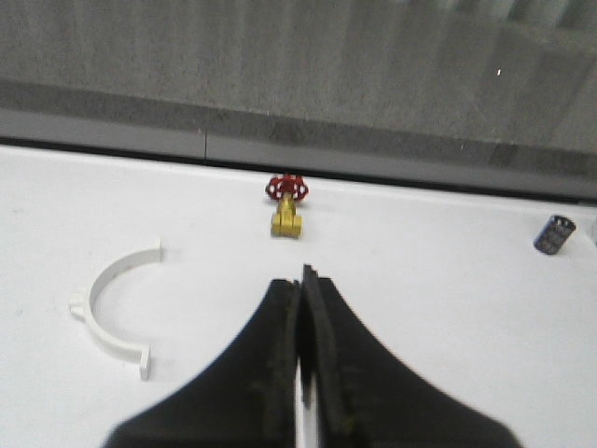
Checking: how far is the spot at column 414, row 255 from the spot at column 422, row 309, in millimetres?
78 millimetres

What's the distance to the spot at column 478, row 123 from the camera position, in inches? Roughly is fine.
24 inches

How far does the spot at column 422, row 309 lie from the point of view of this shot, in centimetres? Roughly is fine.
48 centimetres

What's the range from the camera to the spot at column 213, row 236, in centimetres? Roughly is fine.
51 centimetres

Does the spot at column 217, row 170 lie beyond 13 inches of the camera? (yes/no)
yes

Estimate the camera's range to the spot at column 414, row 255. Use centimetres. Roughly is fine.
54 centimetres

